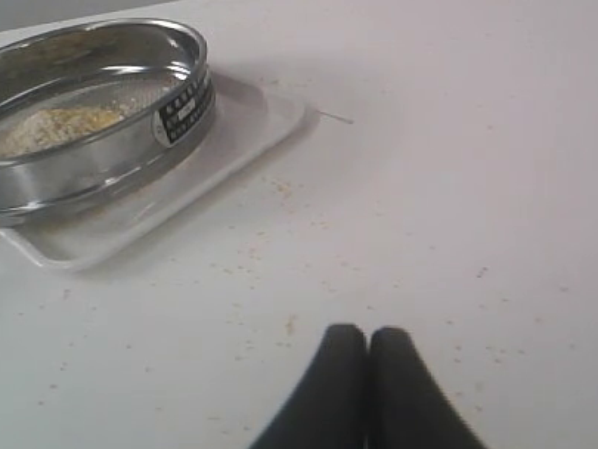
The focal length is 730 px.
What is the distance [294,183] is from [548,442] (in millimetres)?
222

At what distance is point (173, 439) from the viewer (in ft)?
1.058

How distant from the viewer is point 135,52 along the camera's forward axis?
576 millimetres

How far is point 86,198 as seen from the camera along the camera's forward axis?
44.0cm

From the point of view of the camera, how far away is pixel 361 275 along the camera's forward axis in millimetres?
368

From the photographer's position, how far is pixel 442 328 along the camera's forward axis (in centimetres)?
33.0

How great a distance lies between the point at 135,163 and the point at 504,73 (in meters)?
0.248

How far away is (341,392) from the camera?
0.093 meters

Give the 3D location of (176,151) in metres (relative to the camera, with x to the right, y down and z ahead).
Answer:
(-0.076, -0.046, 0.461)

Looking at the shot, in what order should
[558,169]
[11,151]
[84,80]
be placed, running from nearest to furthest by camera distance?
[558,169] → [11,151] → [84,80]

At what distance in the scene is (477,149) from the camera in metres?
0.423

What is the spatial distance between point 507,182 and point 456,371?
130 millimetres

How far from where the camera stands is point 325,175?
441 millimetres

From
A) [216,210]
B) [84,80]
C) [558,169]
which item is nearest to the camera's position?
[558,169]

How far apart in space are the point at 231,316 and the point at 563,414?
165 millimetres

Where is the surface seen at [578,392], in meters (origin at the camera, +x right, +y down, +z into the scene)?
(0.112, 0.067, 0.288)

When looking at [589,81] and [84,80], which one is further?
[84,80]

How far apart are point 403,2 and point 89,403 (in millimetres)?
412

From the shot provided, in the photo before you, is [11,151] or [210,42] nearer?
[11,151]

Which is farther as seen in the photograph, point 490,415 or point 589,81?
point 589,81

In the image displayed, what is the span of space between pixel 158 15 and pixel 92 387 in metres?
0.447

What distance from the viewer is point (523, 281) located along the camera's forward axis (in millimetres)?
338

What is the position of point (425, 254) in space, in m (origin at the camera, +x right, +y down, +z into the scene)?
(0.065, 0.016, 0.368)
